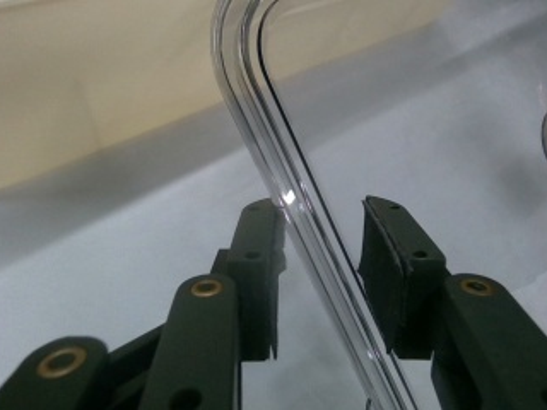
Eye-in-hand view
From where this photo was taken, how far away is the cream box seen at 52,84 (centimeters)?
approximately 10.2 centimeters
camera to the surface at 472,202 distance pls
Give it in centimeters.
approximately 18.4 centimeters
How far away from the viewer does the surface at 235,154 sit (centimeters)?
approximately 16.1 centimeters
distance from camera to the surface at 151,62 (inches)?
approximately 4.6 inches
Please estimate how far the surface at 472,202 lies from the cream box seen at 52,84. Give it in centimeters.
approximately 18.3 centimeters
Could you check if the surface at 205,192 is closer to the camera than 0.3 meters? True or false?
true
